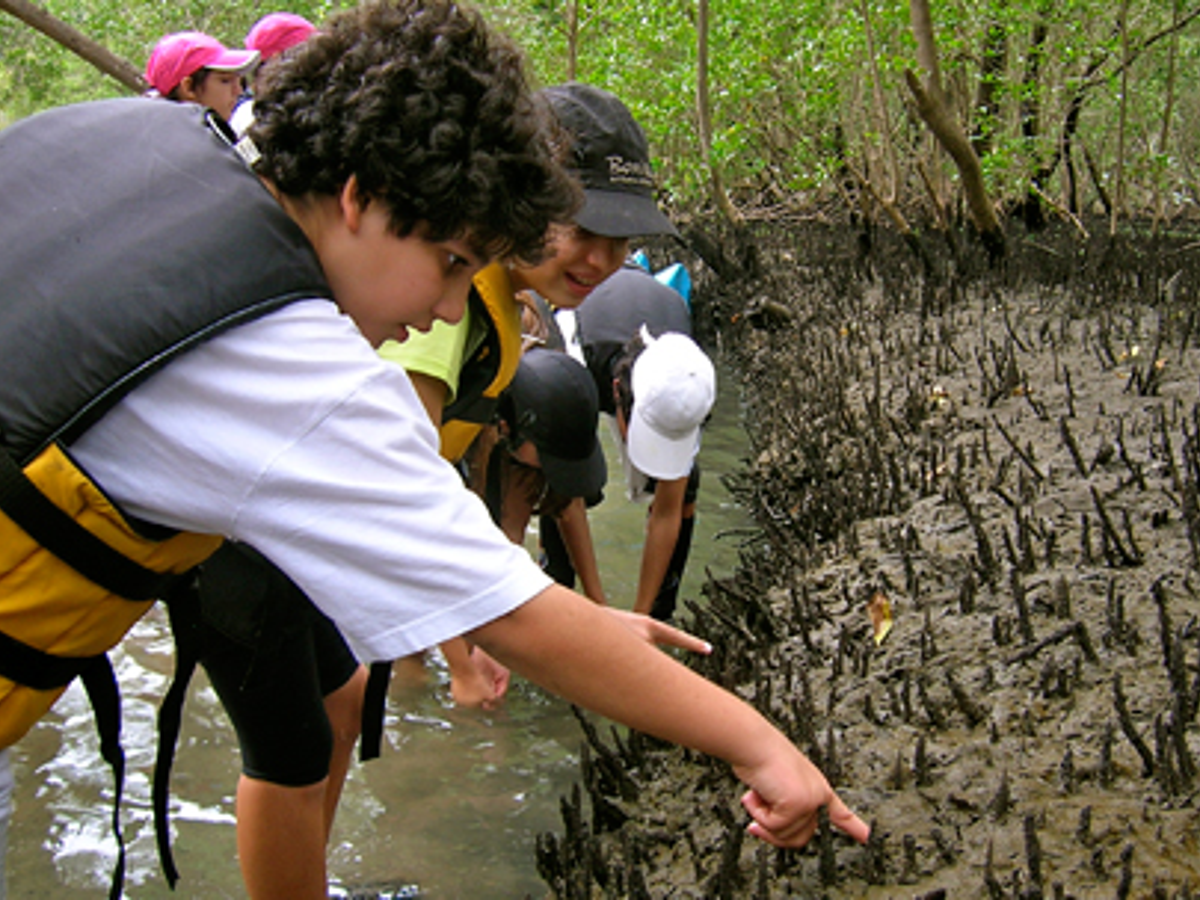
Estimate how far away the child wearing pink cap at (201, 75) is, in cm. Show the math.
Edge pixels: (149, 55), (242, 89)
Real size ~ 29.6 cm
Apparent size = sqrt((242 - 149)**2 + (89 - 55)**2) = 99 px
Focal length ~ 1090 px
Distance from the camera = focal length * real size / apparent size = 1090 * 29.6 / 99 = 325.9 cm
